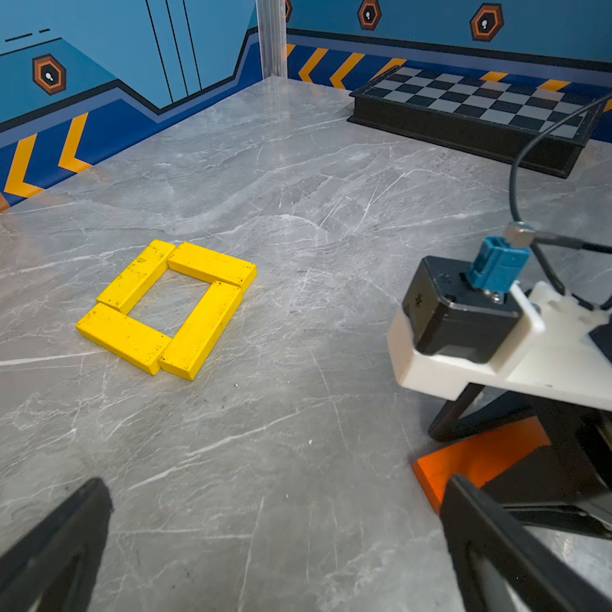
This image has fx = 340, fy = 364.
(1) How wide is the bright yellow rectangular block at (x=112, y=330), for grasping purposes? Roughly is fine.
Solution: 3 cm
(2) What's the z-distance of the bright yellow rectangular block at (x=112, y=330) from the camera? Roughly is fine.
Solution: 30 cm
